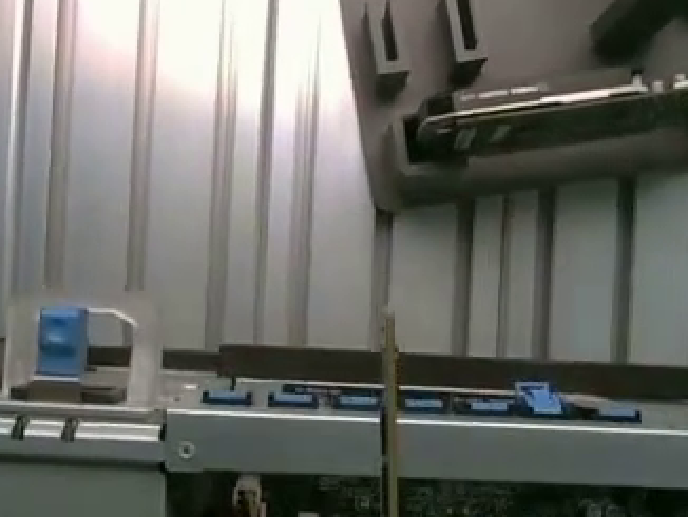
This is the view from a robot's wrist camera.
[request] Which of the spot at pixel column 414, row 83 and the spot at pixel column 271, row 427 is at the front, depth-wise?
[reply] The spot at pixel column 271, row 427.
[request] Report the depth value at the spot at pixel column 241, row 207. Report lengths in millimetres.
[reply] About 404 millimeters.
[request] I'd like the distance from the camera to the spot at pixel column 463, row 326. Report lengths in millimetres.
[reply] About 404 millimeters.
